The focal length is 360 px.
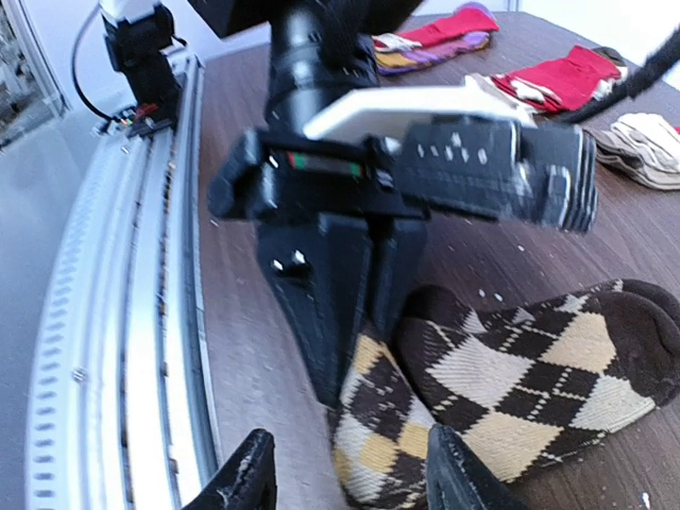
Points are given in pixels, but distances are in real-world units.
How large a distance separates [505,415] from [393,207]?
0.101 meters

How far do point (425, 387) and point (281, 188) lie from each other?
9.9cm

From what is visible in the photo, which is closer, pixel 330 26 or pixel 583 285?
pixel 330 26

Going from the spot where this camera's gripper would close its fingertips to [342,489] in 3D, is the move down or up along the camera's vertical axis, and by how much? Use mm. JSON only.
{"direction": "down", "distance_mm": 43}

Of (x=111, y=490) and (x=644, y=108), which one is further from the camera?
(x=644, y=108)

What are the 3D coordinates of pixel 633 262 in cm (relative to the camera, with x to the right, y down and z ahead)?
(19.3, 0.7, 18.8)

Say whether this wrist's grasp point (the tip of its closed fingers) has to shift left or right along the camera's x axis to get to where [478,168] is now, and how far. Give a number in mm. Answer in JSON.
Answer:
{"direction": "right", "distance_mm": 27}

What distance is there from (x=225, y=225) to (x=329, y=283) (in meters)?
0.153

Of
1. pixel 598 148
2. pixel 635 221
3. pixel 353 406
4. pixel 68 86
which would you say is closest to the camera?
pixel 353 406

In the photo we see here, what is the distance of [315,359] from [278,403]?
0.143ft

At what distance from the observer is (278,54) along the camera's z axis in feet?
0.500

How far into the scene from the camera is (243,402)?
6.53 inches

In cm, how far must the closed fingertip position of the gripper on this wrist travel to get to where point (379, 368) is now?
4.3

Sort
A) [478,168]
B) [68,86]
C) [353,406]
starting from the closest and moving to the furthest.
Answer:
[478,168], [353,406], [68,86]

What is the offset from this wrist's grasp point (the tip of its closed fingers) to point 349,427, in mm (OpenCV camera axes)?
(0, 11, 33)

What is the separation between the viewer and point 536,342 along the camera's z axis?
0.155 metres

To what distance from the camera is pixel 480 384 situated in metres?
0.144

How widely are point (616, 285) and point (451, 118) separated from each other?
150 millimetres

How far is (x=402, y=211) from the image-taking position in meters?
0.140

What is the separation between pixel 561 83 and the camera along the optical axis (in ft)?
1.049

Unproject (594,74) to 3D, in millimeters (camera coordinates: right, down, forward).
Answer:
(298, -212, 323)

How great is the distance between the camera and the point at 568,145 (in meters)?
0.061

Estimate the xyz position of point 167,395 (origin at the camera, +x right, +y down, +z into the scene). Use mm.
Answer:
(-97, 78, 171)

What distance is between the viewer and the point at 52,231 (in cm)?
28.0

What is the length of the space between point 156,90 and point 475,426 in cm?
48.3

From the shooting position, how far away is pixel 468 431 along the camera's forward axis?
5.18 inches

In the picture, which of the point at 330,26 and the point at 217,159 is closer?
the point at 330,26
